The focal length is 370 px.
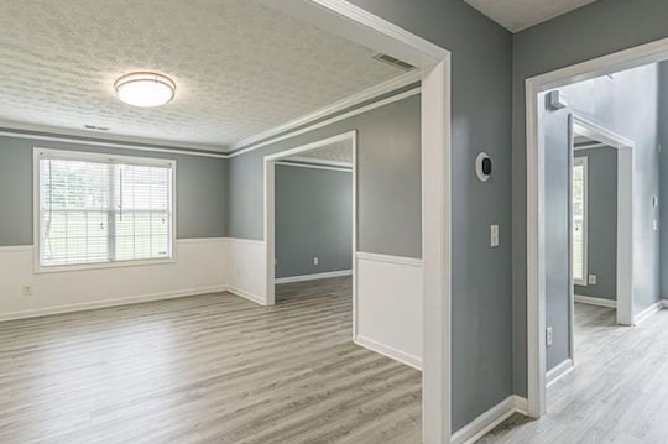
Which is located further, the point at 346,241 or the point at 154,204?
the point at 346,241

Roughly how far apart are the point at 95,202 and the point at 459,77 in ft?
17.2

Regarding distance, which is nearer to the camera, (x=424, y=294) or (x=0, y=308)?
(x=424, y=294)

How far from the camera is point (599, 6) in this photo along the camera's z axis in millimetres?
2053

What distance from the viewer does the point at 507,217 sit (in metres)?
2.43

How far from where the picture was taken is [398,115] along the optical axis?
132 inches

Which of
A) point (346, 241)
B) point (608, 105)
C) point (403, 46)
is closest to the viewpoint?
point (403, 46)

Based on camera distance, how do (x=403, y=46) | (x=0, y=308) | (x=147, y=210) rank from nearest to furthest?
1. (x=403, y=46)
2. (x=0, y=308)
3. (x=147, y=210)

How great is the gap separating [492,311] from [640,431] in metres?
1.11

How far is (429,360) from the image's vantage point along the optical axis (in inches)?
80.3

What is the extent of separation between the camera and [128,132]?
5.20 meters

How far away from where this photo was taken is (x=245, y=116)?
445 cm

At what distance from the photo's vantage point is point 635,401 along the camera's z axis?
2635 mm

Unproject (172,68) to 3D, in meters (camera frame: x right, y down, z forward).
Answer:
(-1.32, -1.26, 2.96)

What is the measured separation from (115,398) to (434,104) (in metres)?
2.91

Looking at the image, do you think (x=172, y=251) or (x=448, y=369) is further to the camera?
(x=172, y=251)

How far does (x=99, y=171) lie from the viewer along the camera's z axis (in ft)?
17.2

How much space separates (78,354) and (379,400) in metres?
2.86

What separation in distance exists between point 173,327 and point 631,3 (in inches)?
189

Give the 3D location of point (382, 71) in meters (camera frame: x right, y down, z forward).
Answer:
(0.41, -1.29, 3.12)

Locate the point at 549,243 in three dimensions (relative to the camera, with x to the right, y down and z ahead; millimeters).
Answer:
(1594, 156, 2743)

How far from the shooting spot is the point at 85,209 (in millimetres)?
5132

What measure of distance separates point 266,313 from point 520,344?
10.9 ft
